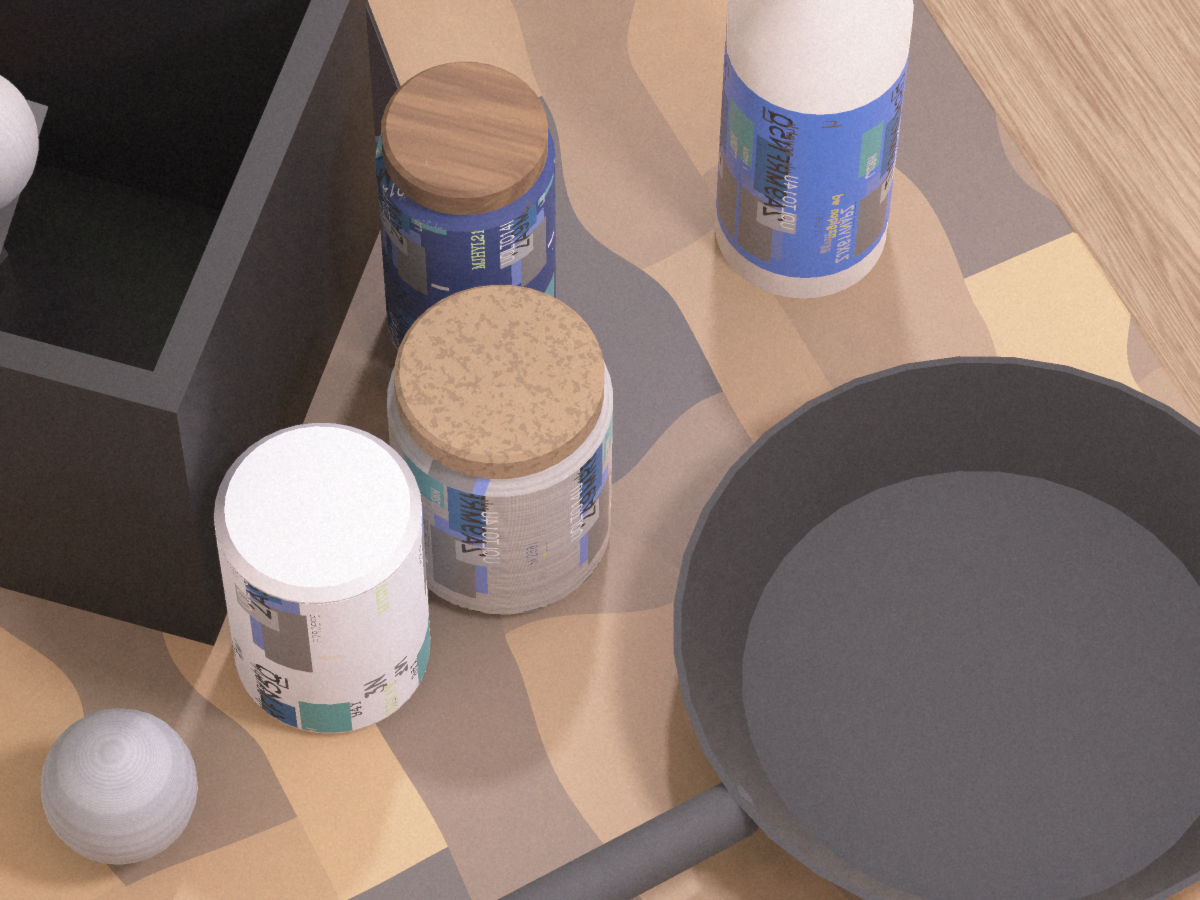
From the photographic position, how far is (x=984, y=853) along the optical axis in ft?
4.86

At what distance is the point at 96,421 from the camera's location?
55.24 inches

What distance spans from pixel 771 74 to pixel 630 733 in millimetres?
251

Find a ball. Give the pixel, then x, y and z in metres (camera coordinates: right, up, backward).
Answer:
(119, 786), at (-0.171, -0.120, -1.437)

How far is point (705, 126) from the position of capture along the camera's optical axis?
1652 mm

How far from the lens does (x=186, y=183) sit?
1.61 m

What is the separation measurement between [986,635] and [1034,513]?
0.188 feet

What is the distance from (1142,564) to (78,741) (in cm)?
41.1

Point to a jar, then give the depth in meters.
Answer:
[505,446], 1.439 meters

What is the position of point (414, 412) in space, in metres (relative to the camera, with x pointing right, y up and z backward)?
(-0.067, 0.013, -1.446)

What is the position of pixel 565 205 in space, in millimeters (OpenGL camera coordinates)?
(-14, 99, -1631)

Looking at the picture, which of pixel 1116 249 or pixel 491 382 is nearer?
pixel 491 382

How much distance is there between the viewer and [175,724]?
151.0cm

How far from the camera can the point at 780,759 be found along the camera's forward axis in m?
1.50

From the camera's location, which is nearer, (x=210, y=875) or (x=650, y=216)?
(x=210, y=875)

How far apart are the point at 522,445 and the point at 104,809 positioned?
19.8 centimetres

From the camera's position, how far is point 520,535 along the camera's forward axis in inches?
58.16

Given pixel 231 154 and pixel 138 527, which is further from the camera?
pixel 231 154

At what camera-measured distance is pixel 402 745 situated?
1.51 m
